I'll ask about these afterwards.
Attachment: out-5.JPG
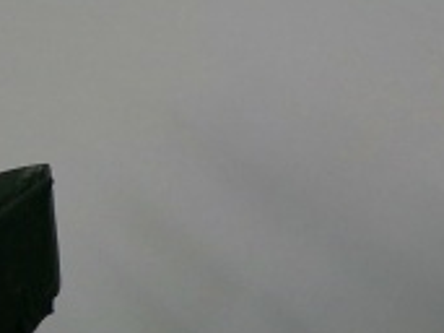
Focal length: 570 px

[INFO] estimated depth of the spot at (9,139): 21 cm
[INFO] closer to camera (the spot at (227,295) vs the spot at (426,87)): the spot at (227,295)
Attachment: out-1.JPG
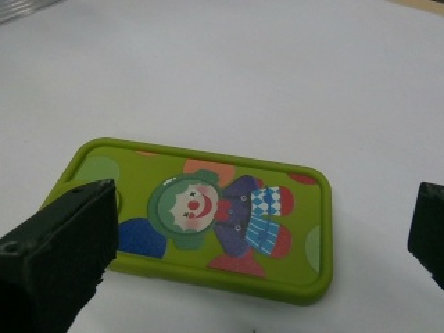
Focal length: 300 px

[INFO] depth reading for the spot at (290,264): 14 cm
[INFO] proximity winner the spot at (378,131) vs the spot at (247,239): the spot at (247,239)
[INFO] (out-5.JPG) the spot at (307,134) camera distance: 19 cm
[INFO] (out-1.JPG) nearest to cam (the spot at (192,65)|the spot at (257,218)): the spot at (257,218)
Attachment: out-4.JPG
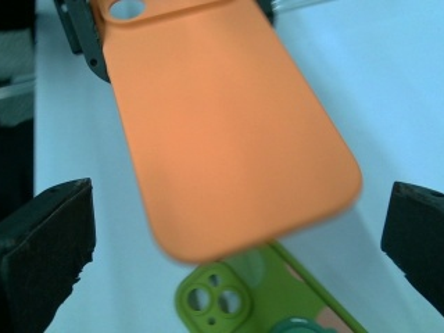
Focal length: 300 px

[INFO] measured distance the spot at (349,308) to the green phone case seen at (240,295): 7 cm
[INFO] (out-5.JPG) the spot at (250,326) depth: 15 cm
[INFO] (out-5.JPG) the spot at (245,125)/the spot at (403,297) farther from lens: the spot at (245,125)
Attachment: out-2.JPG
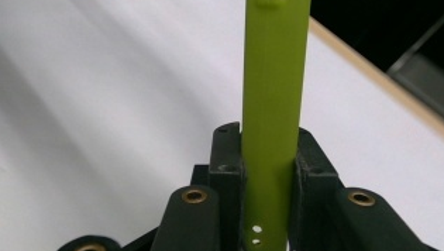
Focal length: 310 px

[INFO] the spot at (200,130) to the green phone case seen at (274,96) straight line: 15 cm
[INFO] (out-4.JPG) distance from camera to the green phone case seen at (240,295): 18 cm
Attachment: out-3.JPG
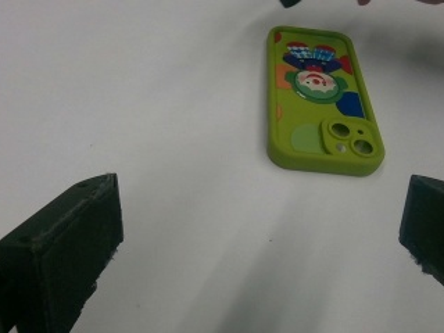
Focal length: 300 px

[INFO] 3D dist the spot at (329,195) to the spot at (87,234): 15 cm
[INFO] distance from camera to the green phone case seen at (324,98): 22 cm
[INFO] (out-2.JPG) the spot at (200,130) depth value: 22 cm
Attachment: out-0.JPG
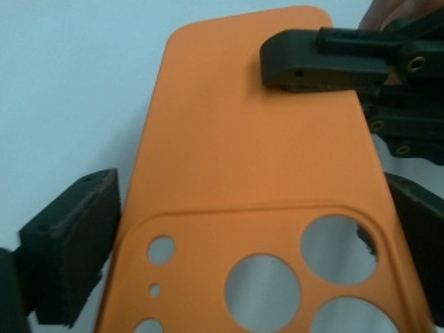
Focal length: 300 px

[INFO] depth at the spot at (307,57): 9 cm
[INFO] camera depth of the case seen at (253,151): 8 cm
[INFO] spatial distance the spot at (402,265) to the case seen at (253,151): 5 cm
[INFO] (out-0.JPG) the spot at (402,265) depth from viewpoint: 7 cm
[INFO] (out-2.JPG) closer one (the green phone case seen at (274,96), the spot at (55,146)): the green phone case seen at (274,96)
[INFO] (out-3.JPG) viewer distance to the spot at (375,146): 19 cm
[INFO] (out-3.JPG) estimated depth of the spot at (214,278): 15 cm
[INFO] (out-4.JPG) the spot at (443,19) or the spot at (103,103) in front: the spot at (103,103)
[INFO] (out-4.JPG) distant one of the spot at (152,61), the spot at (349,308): the spot at (349,308)
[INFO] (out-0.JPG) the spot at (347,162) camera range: 8 cm
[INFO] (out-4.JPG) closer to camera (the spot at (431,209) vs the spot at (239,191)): the spot at (431,209)
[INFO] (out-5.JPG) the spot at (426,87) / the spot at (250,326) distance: 11 cm
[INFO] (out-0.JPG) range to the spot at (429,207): 7 cm
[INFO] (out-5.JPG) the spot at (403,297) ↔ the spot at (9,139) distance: 14 cm
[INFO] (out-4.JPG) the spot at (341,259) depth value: 20 cm
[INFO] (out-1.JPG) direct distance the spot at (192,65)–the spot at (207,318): 20 cm
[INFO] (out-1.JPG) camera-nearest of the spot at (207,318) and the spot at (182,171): the spot at (207,318)
